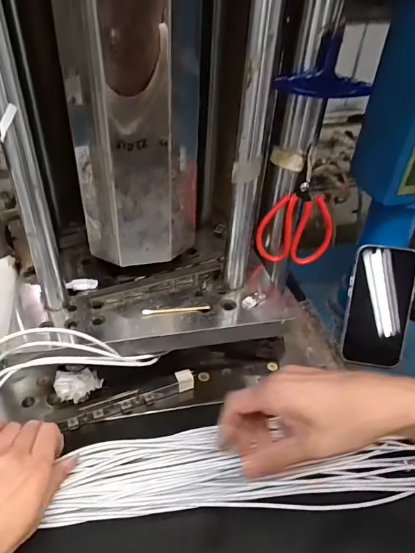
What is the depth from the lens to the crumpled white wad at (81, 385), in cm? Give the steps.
Opposite edges: (53, 385), (102, 385)
True size parallel to the image plane ≈ 4.8 cm
Size in the image = 102 - 53 = 49 px
Focal length ≈ 400 px
Depth = focal length * true size / size in the image = 400 * 4.8 / 49 = 39.2 cm
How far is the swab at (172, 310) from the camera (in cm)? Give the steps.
Opposite edges: (141, 313), (211, 308)
True size parallel to the image plane ≈ 7.1 cm
Size in the image = sqrt((211 - 141)^2 + (313 - 308)^2) = 70 px
Depth = focal length * true size / size in the image = 400 * 7.1 / 70 = 40.6 cm
